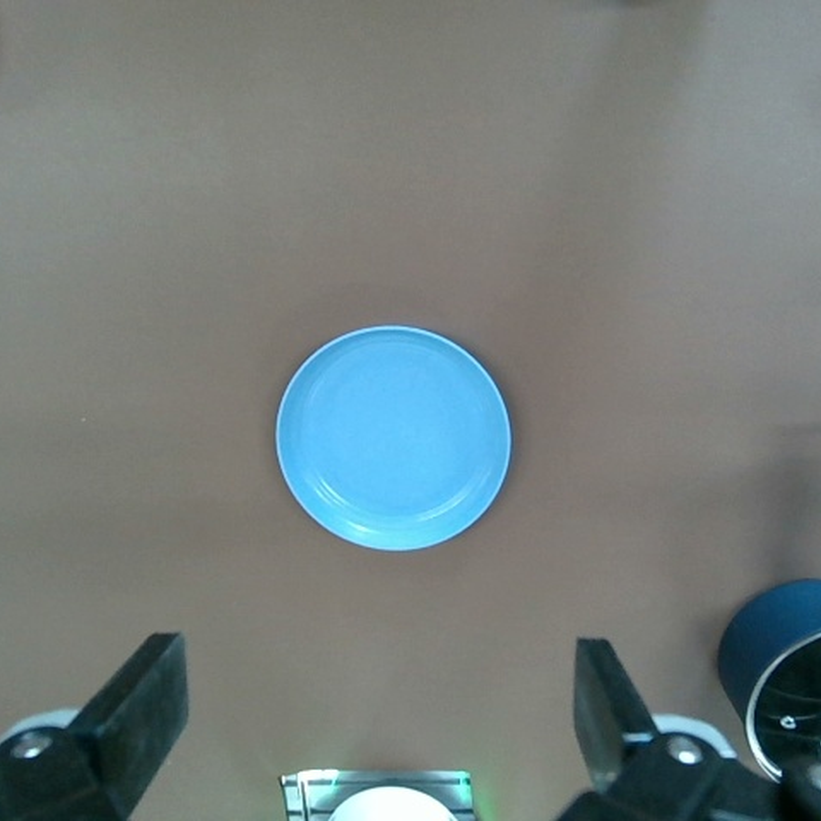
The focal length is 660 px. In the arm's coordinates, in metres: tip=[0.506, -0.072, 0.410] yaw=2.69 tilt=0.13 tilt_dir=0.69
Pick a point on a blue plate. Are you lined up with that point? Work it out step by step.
Blue plate: pixel (394, 423)
Spot straight below the gripper: (438, 371)
Error right in the picture ≈ -0.039 m
Error up in the picture ≈ -0.046 m
Picture right, in the arm's axes = (cos(yaw), sin(yaw)) = (cos(2.69), sin(2.69)) = (-0.900, 0.436)
Picture up, in the arm's axes = (-sin(yaw), cos(yaw)) = (-0.436, -0.900)
Move = error right · picture right + error up · picture up = -0.039 · (-0.900, 0.436) + (-0.046) · (-0.436, -0.900) = (0.055, 0.024) m
Target = tip + move = (0.506, -0.072) + (0.055, 0.024) = (0.561, -0.048) m
Distance to move = √(0.055² + 0.024²) = 0.060 m
Lined up (within 0.02 m)? 0.060 ≥ 0.02, so no
